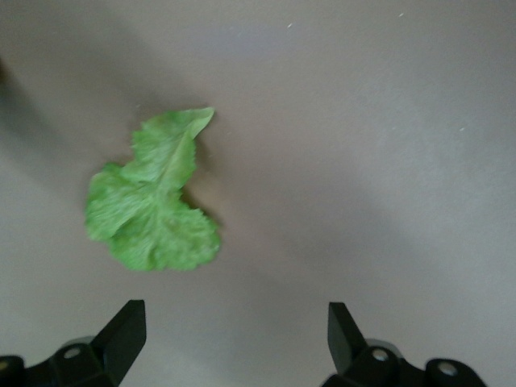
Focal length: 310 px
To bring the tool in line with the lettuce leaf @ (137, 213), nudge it left.
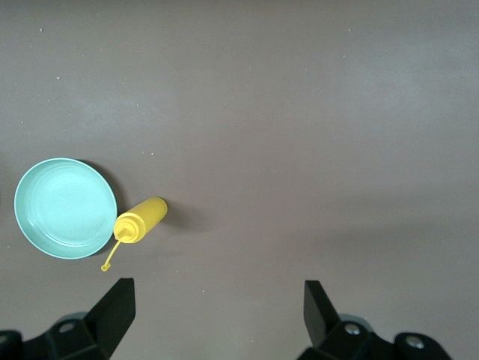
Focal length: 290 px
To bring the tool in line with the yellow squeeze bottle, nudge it left.
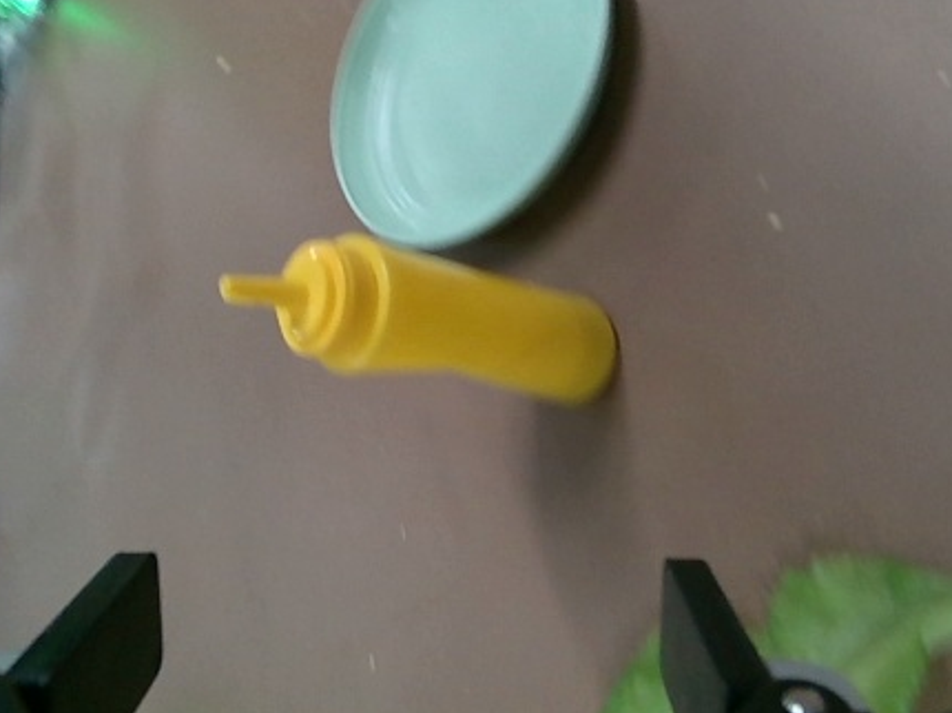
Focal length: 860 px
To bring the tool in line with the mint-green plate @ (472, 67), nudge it right.
